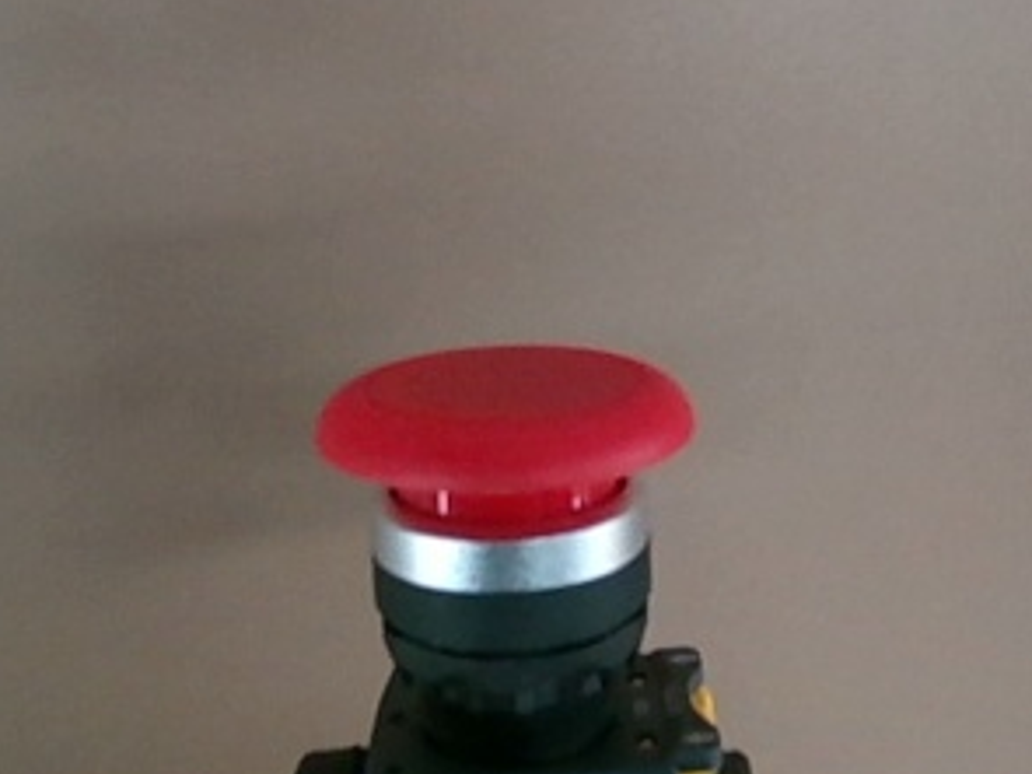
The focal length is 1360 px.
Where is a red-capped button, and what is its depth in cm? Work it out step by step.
Location: (502, 443)
Edges: (320, 439), (687, 439)
Size in pixels = 687 - 320 = 367 px
Real size ~ 3.6 cm
Depth = focal length * real size / size in pixels = 1360 * 3.6 / 367 = 13.3 cm
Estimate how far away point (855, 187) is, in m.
0.322
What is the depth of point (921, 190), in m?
0.322
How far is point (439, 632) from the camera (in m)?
0.134
